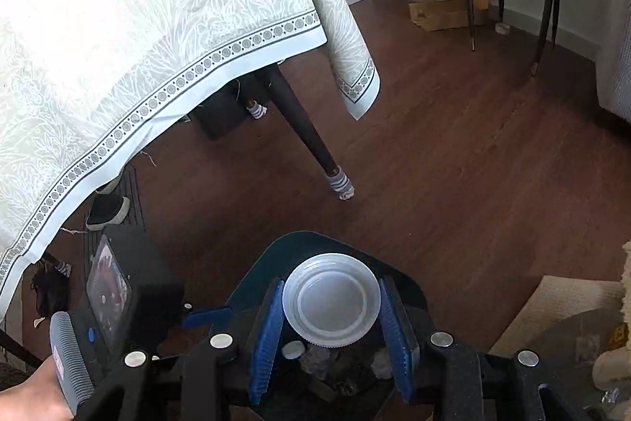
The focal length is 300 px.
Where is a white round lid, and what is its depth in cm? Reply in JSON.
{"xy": [330, 300], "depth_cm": 12.1}
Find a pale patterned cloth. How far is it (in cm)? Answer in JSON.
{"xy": [114, 40], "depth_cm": 21.8}
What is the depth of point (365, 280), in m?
0.12
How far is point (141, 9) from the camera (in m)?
0.22
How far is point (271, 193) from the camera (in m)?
0.83
